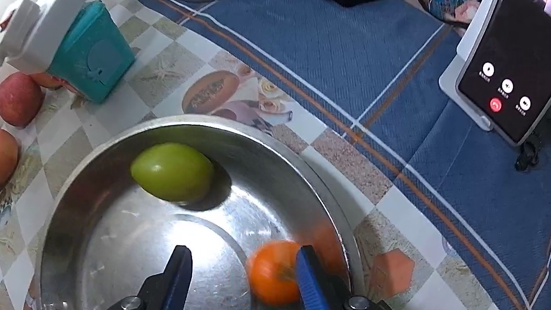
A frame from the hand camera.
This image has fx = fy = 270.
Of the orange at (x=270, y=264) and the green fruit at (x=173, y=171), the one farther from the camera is the green fruit.
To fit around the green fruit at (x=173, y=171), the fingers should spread 3.8 cm.
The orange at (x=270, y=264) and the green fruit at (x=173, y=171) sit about 8.1 cm from each other.
